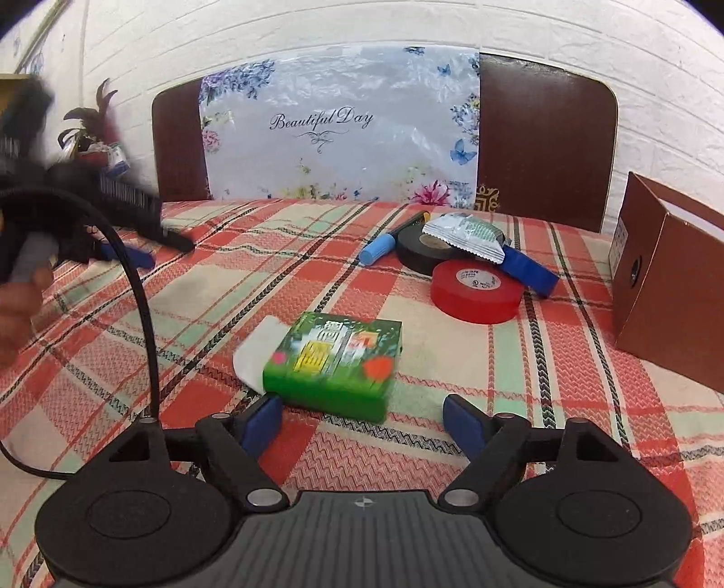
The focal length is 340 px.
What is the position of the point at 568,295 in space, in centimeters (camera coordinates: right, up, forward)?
(17.7, 2.0, 25.7)

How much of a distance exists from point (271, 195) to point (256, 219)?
0.162 m

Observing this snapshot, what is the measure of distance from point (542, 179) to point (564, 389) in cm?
36.4

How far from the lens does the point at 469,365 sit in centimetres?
19.1

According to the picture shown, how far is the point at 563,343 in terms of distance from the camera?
20.4 centimetres

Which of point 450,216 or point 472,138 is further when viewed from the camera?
point 472,138

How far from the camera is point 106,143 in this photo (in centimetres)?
58.3

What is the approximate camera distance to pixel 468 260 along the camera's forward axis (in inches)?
10.79

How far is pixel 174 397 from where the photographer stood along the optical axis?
6.45 inches

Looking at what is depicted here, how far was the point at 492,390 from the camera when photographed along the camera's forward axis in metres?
0.174

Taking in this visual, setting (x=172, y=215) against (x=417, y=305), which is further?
(x=172, y=215)

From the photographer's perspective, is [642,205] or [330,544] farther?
[642,205]

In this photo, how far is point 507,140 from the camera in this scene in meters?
0.394

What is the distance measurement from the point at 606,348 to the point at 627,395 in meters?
0.047

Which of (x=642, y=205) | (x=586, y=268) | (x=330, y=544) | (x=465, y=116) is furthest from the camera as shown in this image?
(x=465, y=116)

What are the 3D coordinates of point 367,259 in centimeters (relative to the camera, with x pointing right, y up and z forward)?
(0.1, 5.2, 29.5)

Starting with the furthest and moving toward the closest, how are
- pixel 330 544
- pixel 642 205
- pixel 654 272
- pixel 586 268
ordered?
pixel 586 268
pixel 642 205
pixel 654 272
pixel 330 544

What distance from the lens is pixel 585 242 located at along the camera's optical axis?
0.346 m

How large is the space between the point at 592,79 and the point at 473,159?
0.234 metres

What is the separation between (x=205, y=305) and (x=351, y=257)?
13.8 cm

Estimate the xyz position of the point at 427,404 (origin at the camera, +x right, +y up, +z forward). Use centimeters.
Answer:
(3.1, -4.4, 16.6)

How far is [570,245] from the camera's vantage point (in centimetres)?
33.9

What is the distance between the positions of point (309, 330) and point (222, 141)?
0.527m
